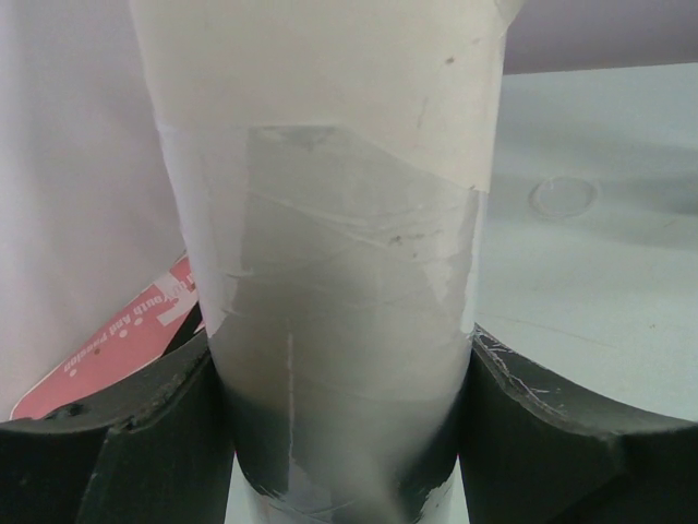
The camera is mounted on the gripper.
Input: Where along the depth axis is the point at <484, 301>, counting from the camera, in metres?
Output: Maybe 0.467 m.
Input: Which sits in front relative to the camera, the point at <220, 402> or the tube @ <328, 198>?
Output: Going with the tube @ <328, 198>.
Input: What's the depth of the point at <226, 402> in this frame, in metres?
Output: 0.110 m from the camera.
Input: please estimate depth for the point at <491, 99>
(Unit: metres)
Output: Somewhere near 0.078 m.
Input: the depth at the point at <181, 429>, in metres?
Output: 0.086 m.
